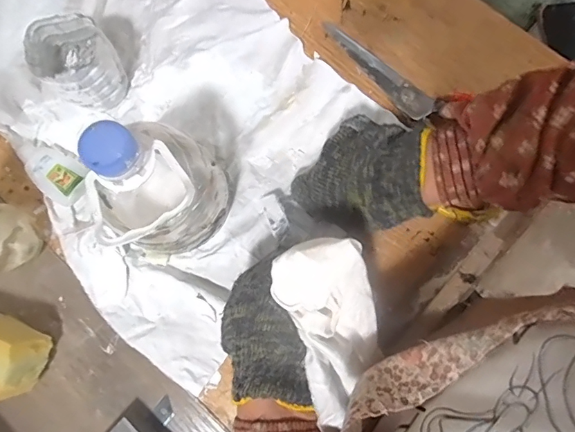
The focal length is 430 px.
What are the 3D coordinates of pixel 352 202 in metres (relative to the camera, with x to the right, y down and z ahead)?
(0.050, -0.010, 0.329)

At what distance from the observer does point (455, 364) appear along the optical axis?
239 mm

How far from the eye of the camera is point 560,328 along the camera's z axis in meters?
0.217

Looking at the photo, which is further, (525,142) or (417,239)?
(417,239)

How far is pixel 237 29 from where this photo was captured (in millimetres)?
431

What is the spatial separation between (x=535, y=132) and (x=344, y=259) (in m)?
0.141

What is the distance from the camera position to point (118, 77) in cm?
39.3

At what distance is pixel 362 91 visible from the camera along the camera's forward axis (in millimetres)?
421

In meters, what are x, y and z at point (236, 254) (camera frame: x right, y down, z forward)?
(-0.047, 0.035, 0.392)

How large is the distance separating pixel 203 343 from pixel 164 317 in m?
0.043

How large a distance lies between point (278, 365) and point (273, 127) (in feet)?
0.734

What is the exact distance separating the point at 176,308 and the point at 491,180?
10.94 inches

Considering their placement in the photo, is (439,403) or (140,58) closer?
(439,403)

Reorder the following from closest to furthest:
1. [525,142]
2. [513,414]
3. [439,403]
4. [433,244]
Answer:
1. [513,414]
2. [439,403]
3. [525,142]
4. [433,244]

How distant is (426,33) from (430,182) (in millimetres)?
207

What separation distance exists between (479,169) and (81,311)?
1.160 feet

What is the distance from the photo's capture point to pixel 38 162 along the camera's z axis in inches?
15.26

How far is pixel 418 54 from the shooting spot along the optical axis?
426 millimetres

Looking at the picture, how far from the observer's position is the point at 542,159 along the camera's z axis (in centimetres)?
26.8

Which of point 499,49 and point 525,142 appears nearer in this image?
point 525,142

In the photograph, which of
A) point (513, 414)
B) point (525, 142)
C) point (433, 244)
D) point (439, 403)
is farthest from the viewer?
point (433, 244)

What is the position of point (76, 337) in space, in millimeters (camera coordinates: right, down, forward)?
(-193, 111, 386)

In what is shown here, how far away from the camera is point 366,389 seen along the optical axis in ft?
0.822
